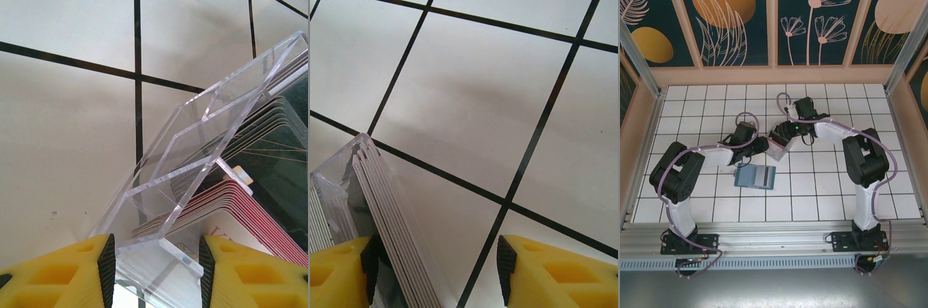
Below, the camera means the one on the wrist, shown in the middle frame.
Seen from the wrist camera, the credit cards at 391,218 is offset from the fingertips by 0.017 meters left.
